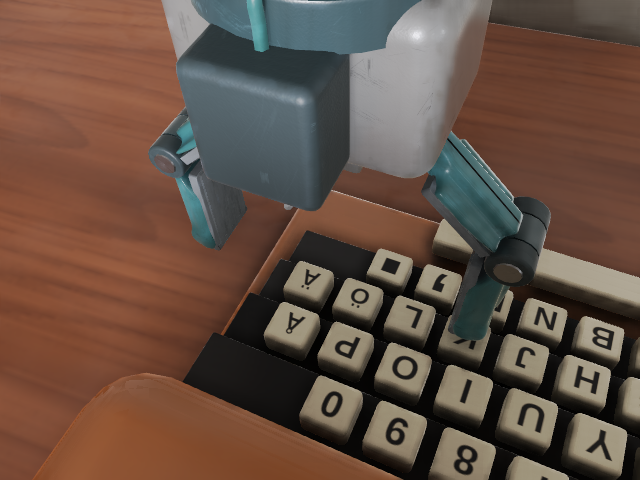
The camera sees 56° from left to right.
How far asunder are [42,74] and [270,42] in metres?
0.37

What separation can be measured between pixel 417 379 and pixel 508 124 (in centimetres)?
22.0

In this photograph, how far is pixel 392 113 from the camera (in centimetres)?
13.6

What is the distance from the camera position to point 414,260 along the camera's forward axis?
292 millimetres

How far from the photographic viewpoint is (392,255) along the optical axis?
0.27m

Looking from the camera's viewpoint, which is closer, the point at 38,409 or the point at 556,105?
the point at 38,409

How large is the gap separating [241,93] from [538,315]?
7.01 inches

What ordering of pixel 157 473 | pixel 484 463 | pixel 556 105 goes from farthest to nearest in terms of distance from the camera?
pixel 556 105
pixel 484 463
pixel 157 473

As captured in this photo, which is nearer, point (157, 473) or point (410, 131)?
point (410, 131)

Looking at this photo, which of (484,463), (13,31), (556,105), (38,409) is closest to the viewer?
(484,463)

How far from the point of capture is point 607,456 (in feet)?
0.64

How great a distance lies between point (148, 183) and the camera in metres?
0.36

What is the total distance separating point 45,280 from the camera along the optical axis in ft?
1.05

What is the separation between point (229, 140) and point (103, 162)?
0.27 metres

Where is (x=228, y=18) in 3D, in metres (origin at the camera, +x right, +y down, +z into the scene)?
(-0.019, -0.046, 0.125)

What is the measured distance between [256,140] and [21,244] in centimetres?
25.8

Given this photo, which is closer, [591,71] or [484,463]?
[484,463]

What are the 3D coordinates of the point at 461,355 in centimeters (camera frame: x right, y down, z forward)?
(5.4, 4.4, 23.2)

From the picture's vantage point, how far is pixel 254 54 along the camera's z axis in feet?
0.40

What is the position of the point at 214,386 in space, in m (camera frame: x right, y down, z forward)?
(-0.038, 0.053, 0.219)

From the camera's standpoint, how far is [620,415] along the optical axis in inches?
8.54

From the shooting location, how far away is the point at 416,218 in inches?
12.17

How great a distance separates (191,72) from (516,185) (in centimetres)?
26.4
